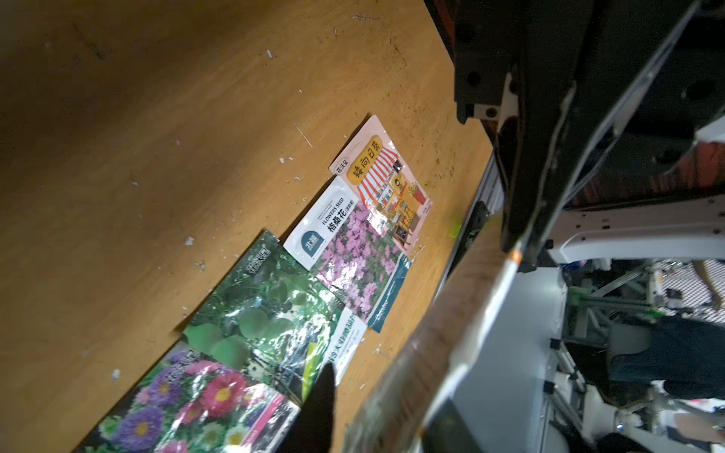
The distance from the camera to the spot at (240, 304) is 24.8 centimeters.
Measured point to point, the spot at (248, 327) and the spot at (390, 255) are 20.5 centimeters apart.
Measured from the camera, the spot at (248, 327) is 25.1 centimeters away.
